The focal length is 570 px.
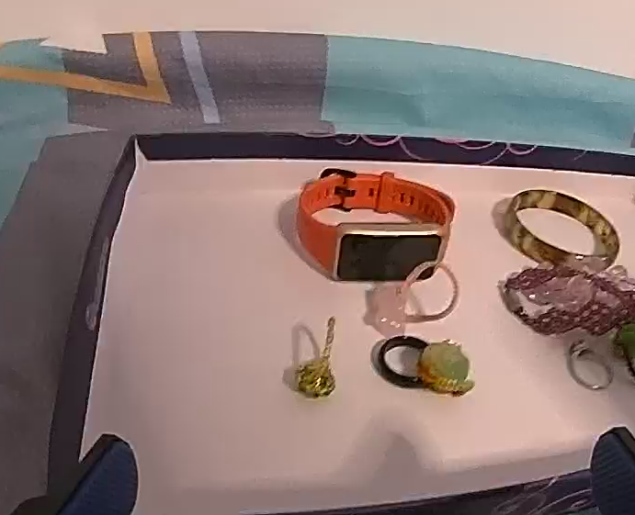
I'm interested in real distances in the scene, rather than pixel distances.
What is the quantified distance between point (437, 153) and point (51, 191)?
194mm

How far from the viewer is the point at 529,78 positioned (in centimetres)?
36.9

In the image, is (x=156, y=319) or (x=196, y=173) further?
(x=196, y=173)

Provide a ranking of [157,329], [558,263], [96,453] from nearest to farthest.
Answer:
[96,453] → [157,329] → [558,263]

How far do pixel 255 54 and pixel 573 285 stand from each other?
0.235 meters

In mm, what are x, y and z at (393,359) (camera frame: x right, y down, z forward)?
(27, 36, 196)

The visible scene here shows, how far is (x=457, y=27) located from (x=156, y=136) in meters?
0.226

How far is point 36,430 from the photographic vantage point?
158mm

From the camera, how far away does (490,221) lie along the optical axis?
271 mm

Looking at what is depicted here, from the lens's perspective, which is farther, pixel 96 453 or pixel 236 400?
pixel 236 400

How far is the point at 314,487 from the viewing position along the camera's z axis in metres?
0.155

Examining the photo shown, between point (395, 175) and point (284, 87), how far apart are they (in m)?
0.126

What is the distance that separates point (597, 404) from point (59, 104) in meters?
0.348

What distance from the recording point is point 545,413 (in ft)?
0.595

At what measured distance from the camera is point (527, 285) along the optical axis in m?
0.227

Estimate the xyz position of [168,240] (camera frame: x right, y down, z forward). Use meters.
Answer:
(-0.064, -0.008, 0.237)

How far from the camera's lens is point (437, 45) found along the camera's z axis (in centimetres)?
36.4

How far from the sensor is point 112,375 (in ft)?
0.588

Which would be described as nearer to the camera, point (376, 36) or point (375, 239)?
point (375, 239)

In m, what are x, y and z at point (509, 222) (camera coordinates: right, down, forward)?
(0.093, -0.017, 0.263)

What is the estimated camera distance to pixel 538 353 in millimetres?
204

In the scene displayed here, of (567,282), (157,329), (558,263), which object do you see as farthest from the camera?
(558,263)

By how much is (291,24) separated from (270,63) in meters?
0.033
